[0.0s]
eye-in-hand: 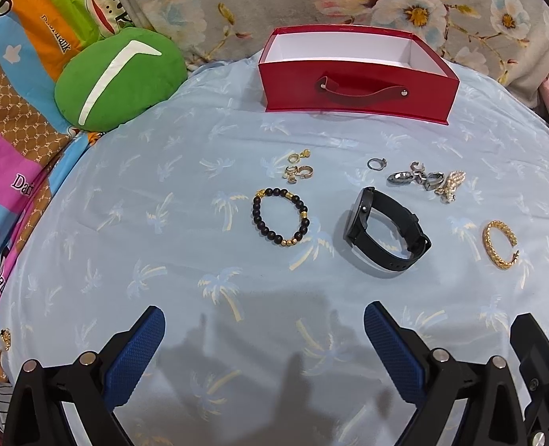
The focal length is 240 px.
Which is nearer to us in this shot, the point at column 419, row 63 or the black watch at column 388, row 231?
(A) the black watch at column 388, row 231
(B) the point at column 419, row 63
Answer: A
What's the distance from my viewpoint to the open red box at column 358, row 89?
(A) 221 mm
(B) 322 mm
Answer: B
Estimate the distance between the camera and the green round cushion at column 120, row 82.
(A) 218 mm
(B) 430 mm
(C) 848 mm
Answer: B
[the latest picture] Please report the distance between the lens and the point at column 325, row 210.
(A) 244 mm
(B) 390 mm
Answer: A
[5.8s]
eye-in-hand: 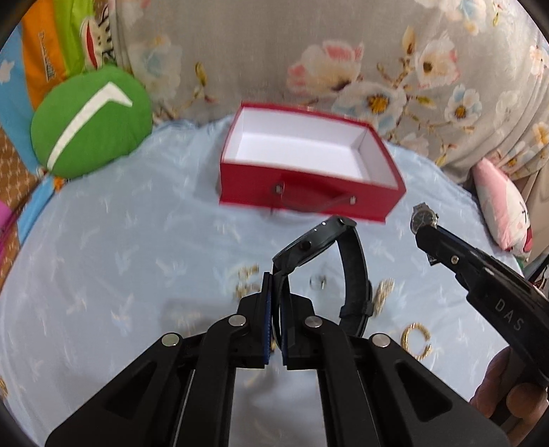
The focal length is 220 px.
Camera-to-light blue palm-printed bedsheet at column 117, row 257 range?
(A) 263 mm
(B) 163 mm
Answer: A
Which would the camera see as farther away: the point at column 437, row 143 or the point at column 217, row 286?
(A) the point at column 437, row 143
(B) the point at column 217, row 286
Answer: A
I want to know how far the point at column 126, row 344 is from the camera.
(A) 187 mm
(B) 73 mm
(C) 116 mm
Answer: A
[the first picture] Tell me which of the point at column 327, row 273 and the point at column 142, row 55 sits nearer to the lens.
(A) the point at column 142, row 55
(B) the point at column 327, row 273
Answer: B
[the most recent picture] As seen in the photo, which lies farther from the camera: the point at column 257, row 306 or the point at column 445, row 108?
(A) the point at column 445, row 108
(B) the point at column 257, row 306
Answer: A
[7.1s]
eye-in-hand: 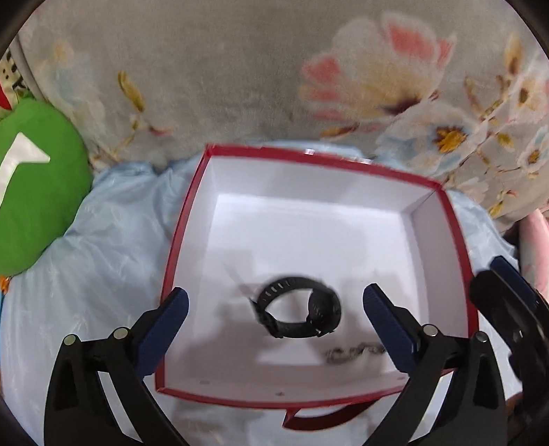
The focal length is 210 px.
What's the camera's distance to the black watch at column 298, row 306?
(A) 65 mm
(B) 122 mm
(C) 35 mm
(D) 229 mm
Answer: D
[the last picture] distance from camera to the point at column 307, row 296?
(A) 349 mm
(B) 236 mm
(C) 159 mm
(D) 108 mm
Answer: B
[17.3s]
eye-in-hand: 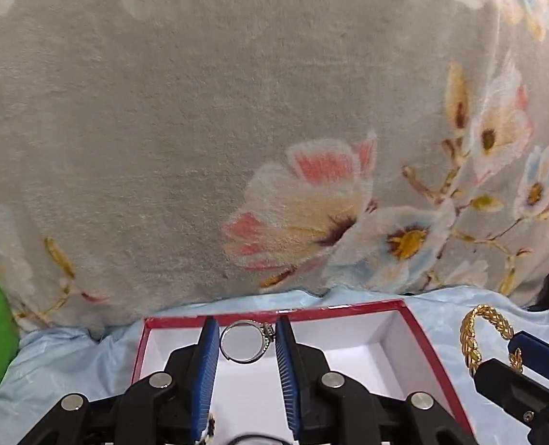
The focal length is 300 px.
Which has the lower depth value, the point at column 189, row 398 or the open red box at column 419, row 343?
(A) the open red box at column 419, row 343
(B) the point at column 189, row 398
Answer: B
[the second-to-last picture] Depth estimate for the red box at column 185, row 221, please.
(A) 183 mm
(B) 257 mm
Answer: A
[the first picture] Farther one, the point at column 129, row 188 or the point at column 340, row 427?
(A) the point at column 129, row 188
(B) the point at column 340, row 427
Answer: A
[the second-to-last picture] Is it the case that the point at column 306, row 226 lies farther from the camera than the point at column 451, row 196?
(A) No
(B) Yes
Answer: A
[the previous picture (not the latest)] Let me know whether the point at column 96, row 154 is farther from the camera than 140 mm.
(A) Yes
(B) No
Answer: A
